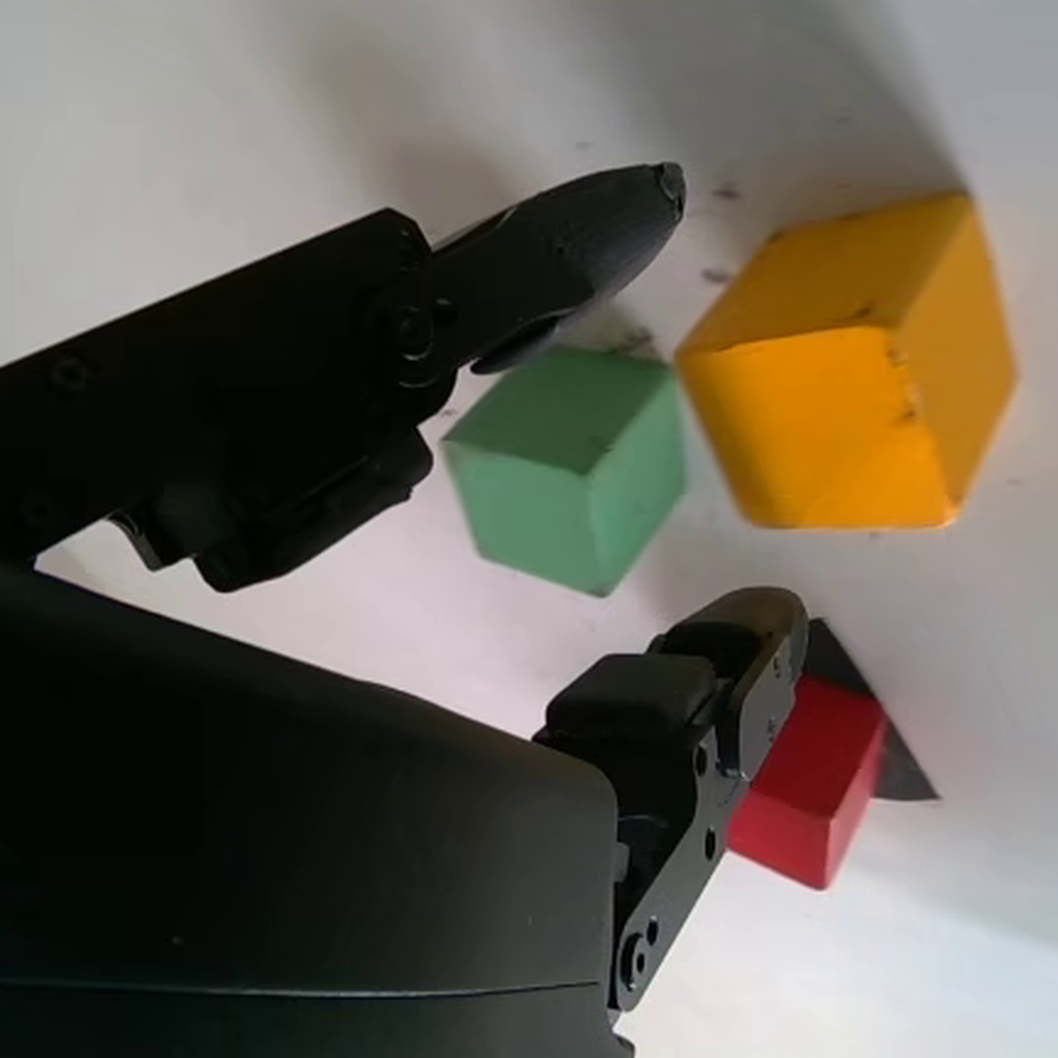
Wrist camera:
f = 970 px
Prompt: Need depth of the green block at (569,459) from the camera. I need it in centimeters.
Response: 24

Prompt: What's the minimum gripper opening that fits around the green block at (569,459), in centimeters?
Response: 7

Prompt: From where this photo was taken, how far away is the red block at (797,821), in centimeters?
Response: 29

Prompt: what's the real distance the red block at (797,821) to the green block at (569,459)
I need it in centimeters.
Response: 13

